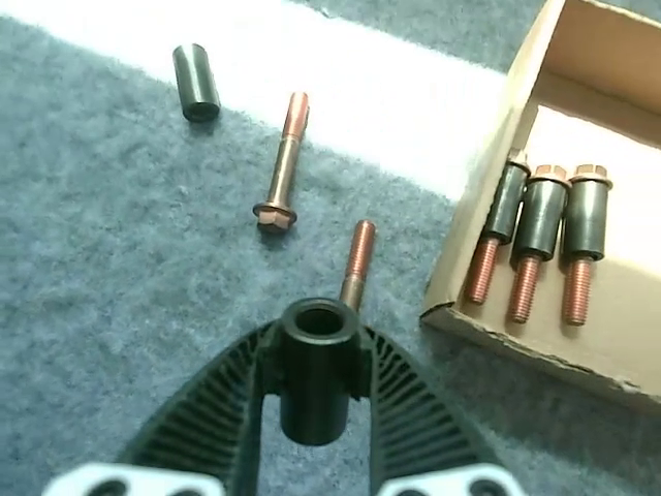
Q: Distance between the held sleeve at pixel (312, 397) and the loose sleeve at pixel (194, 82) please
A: Around 0.170 meters.
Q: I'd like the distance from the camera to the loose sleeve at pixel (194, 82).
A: I'd say 0.224 meters.
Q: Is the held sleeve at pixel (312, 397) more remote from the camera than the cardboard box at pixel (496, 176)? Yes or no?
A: no
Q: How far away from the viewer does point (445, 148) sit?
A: It's about 0.239 meters away.
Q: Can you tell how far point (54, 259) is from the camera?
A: That's 0.213 meters.
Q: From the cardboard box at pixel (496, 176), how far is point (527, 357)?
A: Somewhere around 0.070 meters.
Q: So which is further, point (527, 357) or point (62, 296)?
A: Point (62, 296) is further.
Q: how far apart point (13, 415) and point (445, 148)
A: Roughly 0.231 meters in a straight line.
